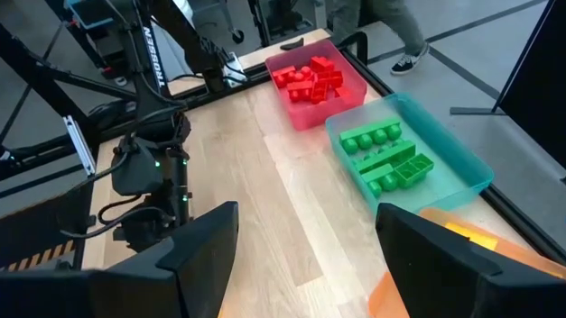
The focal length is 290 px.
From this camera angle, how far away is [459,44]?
2120 mm

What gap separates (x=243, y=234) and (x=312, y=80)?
43.6 cm

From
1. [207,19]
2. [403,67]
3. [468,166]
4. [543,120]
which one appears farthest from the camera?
[207,19]

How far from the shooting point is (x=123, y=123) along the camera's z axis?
809mm

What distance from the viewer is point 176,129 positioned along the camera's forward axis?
0.452m

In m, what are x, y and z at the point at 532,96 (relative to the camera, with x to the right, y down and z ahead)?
(1.229, -0.307, 1.417)

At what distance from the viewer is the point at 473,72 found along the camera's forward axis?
1.898 metres

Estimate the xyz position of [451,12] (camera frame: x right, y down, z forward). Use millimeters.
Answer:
(1423, -1240, 2431)

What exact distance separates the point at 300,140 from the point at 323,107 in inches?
3.55

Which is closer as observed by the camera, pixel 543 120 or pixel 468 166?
pixel 468 166

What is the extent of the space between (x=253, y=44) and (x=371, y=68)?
1.118 m

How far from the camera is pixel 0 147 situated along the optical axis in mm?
757

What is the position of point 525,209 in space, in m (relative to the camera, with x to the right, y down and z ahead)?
(1.088, 0.226, 1.283)

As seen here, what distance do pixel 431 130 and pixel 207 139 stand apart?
0.502 m

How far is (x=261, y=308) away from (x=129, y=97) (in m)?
0.613

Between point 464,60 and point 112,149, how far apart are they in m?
2.196

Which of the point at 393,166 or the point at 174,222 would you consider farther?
the point at 393,166

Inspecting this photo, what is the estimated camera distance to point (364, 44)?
2.766ft

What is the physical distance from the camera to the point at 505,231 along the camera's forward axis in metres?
0.446

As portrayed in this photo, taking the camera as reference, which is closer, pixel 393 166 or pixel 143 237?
pixel 143 237

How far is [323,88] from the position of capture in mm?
710

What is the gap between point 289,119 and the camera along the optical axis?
0.713 metres

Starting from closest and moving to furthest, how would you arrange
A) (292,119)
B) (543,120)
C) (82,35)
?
(292,119) < (543,120) < (82,35)
